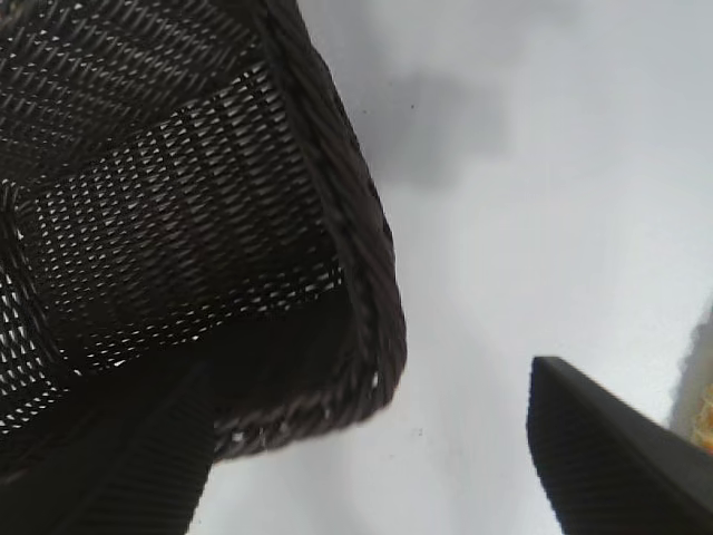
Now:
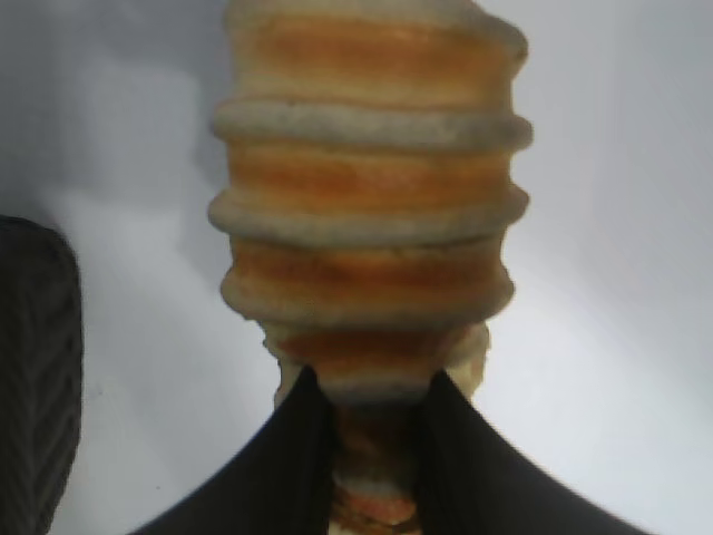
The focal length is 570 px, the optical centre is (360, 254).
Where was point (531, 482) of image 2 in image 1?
on the gripper
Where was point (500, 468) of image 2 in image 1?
on the gripper
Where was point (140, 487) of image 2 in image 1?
out of view
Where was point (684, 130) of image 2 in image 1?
out of view
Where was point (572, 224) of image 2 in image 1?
out of view
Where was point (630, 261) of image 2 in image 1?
out of view
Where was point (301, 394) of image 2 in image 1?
on the gripper
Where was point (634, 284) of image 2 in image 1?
out of view
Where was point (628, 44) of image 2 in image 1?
out of view
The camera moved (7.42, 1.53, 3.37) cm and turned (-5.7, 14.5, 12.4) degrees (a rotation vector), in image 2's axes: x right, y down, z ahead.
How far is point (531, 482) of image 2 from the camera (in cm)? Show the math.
Match in image 1: it moves with the camera, so can't triangulate
Depth ≈ 7.5 cm
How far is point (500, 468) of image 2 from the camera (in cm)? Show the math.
Match in image 1: it moves with the camera, so can't triangulate
Depth ≈ 7.7 cm
